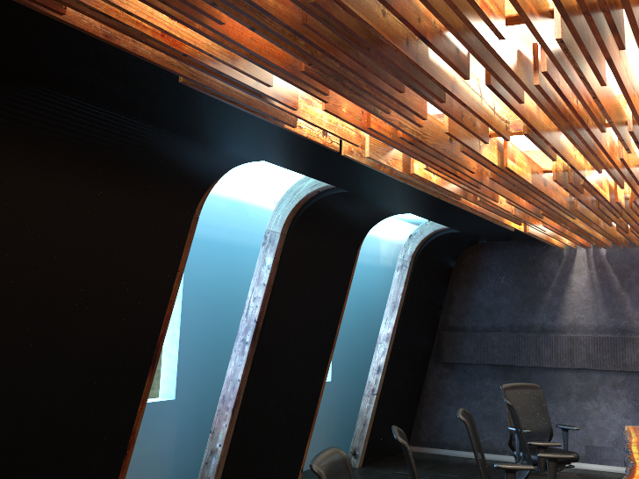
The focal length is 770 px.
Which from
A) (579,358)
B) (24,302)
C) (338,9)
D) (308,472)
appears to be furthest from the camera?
(579,358)

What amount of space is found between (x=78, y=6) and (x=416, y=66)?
4.56 ft

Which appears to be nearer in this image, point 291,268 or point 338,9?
point 338,9

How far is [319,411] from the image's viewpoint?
10.5 meters

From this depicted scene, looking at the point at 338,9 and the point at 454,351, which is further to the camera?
the point at 454,351

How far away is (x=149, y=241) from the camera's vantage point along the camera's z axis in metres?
5.84

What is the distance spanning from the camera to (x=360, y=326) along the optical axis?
38.1 feet

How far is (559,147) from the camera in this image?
189 inches

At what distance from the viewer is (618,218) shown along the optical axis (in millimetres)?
7658

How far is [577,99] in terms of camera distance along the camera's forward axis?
391 cm

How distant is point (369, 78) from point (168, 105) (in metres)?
1.52

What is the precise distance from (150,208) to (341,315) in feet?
12.1

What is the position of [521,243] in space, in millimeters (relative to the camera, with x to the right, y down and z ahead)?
(2960, 56, 11250)

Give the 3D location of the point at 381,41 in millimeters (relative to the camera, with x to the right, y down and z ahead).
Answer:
(251, -802, 3057)

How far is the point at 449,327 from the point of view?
38.2ft

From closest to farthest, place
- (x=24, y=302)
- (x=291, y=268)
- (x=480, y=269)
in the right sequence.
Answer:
(x=24, y=302)
(x=291, y=268)
(x=480, y=269)

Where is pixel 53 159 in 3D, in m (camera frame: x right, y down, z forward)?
(-1.66, -0.50, 4.85)

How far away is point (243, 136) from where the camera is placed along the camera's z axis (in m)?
5.16

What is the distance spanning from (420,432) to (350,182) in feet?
20.1

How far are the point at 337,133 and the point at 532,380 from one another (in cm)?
754

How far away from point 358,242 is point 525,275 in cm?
354

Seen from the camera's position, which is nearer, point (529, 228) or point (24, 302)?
point (24, 302)

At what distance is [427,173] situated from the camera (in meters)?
5.85
